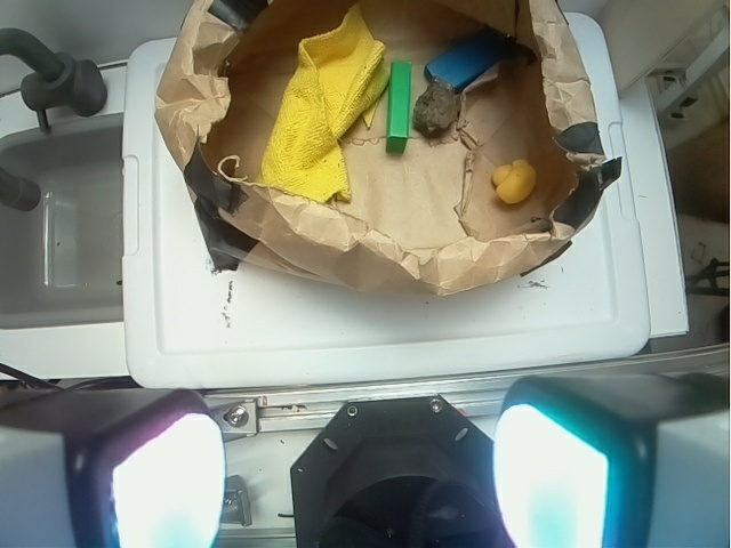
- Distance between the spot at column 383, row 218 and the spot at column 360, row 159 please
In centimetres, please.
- My estimate is 5.0 cm.
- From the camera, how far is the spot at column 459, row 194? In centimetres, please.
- Maybe 28.7 cm.
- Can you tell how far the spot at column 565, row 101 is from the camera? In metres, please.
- Depth: 0.192 m.
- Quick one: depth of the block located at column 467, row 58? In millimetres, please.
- Looks like 275 mm.
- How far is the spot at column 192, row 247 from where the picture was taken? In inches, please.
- It's roughly 11.1 in from the lens.
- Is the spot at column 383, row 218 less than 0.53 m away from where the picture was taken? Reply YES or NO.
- YES.
